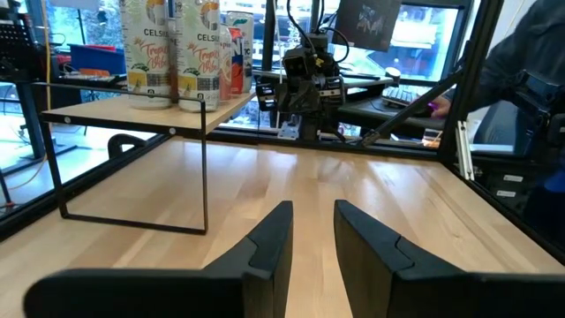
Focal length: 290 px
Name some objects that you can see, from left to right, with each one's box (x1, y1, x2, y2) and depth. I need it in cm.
white Celsius can: [119, 0, 171, 110]; 35.0 cm
white Celsius can: [175, 0, 220, 112]; 35.2 cm
white Celsius can: [220, 24, 232, 102]; 43.0 cm
white Celsius can: [226, 11, 254, 93]; 55.5 cm
black keyboard: [382, 86, 418, 107]; 112.3 cm

